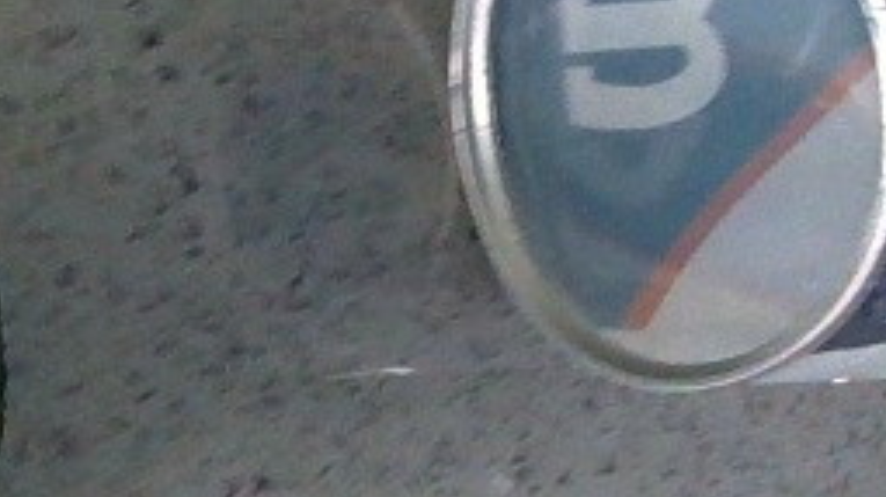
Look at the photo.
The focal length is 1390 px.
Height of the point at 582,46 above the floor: 27 millimeters.
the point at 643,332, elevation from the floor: 27 millimeters.
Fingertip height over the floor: 83 millimeters.
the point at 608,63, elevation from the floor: 30 millimeters.
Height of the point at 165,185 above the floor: 0 millimeters.
